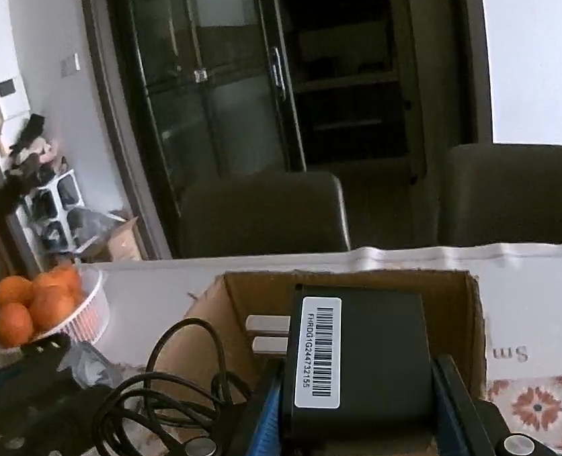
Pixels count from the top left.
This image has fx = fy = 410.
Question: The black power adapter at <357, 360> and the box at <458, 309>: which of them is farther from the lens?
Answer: The box

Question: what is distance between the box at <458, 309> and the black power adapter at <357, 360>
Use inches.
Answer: 9.8 in

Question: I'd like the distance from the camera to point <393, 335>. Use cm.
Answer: 11.3 cm

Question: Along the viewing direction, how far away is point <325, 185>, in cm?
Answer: 74.2 cm

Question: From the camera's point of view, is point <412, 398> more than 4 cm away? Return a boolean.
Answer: True

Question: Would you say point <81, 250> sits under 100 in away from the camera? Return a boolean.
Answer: True

